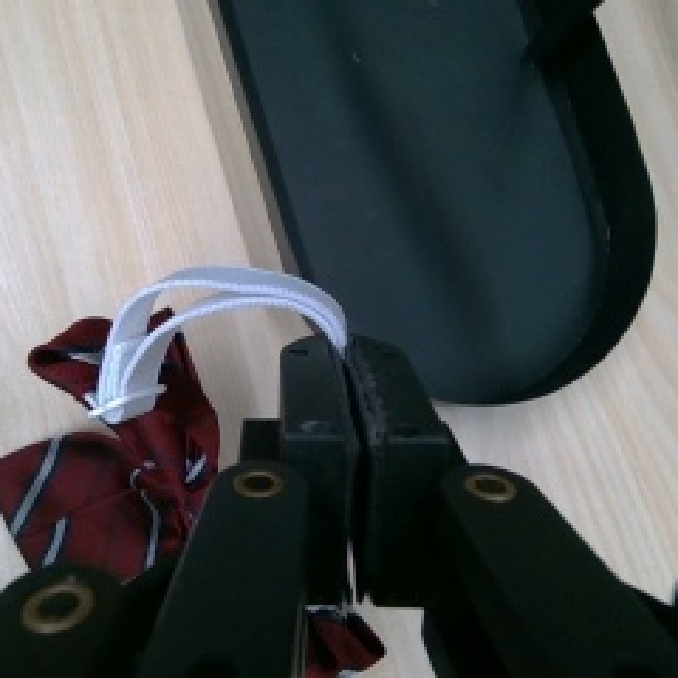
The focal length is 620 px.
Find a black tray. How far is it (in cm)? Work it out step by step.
Location: (444, 131)
Edge pixels: (281, 225), (632, 128)
Size in the image = √((632 - 281)² + (225 - 128)²) = 364 px
True size ≈ 15.3 cm
Distance from the camera = focal length · true size / size in the image = 620 · 15.3 / 364 = 26.1 cm
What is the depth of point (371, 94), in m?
0.273
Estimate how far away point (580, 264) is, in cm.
27.5
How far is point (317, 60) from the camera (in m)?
0.272
